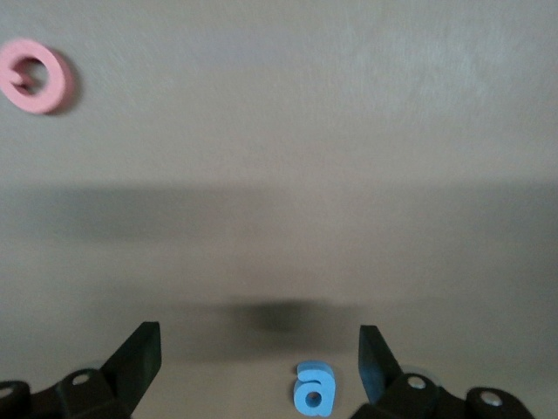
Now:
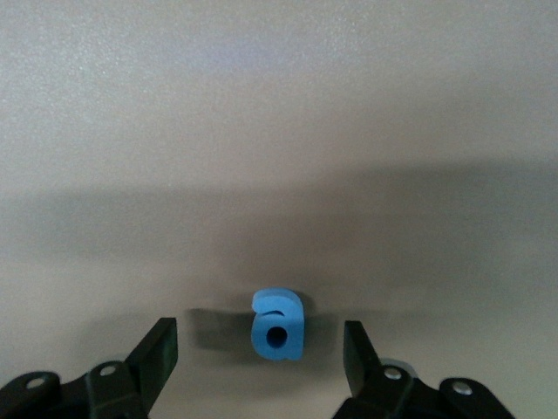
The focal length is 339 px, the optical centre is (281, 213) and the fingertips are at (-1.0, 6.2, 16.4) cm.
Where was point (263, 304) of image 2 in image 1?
[305, 374]
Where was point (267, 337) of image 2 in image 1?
[306, 398]
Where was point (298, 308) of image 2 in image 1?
[332, 379]
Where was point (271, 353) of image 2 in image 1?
[308, 411]
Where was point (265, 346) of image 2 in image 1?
[304, 405]
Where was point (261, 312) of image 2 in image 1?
[303, 380]
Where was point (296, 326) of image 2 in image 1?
[330, 391]
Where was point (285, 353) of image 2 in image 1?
[319, 410]
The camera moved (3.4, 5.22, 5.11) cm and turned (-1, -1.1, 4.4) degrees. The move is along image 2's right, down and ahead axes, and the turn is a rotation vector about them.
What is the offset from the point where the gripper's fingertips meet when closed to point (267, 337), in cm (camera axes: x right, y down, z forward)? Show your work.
In image 1: (306, 398)
Lens distortion: small
With the camera's turn undone = (306, 398) rotated by (1, 1.1, -4.4) degrees = (326, 388)
Disparity in x = 326 − 267 = 59 px
Pixels from centre = 326 − 281 = 45 px
Depth = (focal length × move right − pixels from centre × move ahead) / disparity = (339 × 3.4 − 45 × 5.11) / 59 = (1152.6 − 229.95) / 59 = 922.65 / 59 = 15.6 cm
Right of the camera = (x − centre x) × depth / focal length = (267 − 281) × 15.6 / 339 = -0.6 cm
Down from the camera = (y − centre y) × depth / focal length = (337 − 213) × 15.6 / 339 = 5.7 cm
Offset = (right, down, depth) − fingertips = (-0.6, 5.7, 15.6) − (-1.0, 6.2, 16.4) = (0.4, -0.5, -0.8) cm
Would closing now pinch that exact spot? yes
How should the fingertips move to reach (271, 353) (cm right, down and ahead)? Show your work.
In image 1: (308, 411)
Lens distortion: small
With the camera's turn undone = (308, 411) rotated by (1, 1.1, -4.4) degrees = (329, 401)
Disparity in x = 329 − 271 = 58 px
Pixels from centre = 329 − 281 = 48 px
Depth = (focal length × move right − pixels from centre × move ahead) / disparity = (339 × 3.4 − 48 × 5.11) / 58 = (1152.6 − 245.28) / 58 = 907.32 / 58 = 15.6 cm
Right of the camera = (x − centre x) × depth / focal length = (271 − 281) × 15.6 / 339 = -0.5 cm
Down from the camera = (y − centre y) × depth / focal length = (353 − 213) × 15.6 / 339 = 6.4 cm
Offset = (right, down, depth) − fingertips = (-0.5, 6.4, 15.6) − (-1.0, 6.2, 16.4) = (0.5, 0.2, -0.8) cm
Would closing now pinch that exact spot? yes
